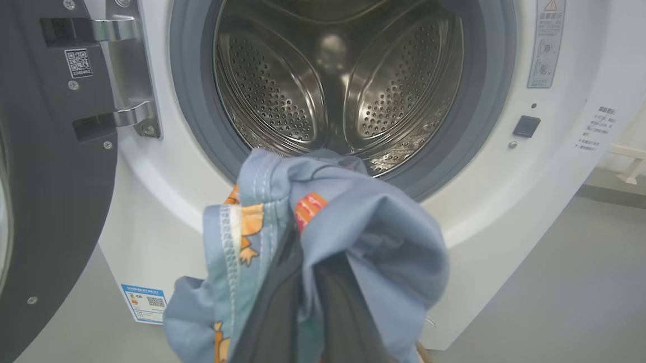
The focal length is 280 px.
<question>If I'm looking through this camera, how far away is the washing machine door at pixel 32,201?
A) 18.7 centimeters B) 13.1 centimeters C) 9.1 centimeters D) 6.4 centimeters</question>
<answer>A) 18.7 centimeters</answer>
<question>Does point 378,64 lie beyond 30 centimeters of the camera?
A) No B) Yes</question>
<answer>B) Yes</answer>
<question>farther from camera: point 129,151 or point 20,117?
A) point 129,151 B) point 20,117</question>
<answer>A) point 129,151</answer>
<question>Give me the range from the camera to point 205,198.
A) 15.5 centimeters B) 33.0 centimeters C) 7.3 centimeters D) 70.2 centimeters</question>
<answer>B) 33.0 centimeters</answer>
